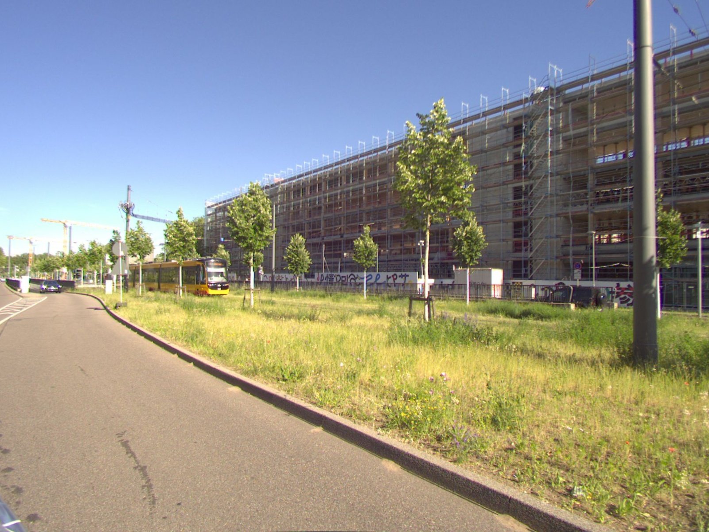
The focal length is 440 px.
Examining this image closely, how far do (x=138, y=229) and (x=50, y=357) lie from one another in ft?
95.8

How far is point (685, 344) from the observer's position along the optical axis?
8380 mm

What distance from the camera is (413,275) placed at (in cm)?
5034

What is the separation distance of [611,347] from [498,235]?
41330 mm

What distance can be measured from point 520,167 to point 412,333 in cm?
4858

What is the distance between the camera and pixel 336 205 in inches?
2815

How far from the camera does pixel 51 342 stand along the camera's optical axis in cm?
1021

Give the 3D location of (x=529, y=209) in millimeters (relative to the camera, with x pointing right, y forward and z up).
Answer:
(17482, 45648, 5591)

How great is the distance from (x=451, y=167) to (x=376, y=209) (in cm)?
5299

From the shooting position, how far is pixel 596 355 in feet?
31.1

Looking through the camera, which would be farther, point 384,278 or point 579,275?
point 384,278

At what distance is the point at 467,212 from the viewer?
11.4 metres

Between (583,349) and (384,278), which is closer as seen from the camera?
(583,349)

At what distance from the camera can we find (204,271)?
1484 inches

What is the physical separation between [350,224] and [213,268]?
34.0 m

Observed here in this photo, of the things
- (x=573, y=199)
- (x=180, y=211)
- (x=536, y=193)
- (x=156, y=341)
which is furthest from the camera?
(x=536, y=193)

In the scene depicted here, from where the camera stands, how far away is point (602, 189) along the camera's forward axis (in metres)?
41.0

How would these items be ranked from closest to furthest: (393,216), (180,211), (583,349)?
1. (583,349)
2. (180,211)
3. (393,216)

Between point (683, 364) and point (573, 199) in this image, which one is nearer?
point (683, 364)

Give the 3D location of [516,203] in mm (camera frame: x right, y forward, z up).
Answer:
(17104, 48009, 6430)

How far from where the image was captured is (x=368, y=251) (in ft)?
119

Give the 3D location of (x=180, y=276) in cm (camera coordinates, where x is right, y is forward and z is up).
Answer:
(-1089, 2701, -64)

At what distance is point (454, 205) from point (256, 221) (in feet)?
34.2
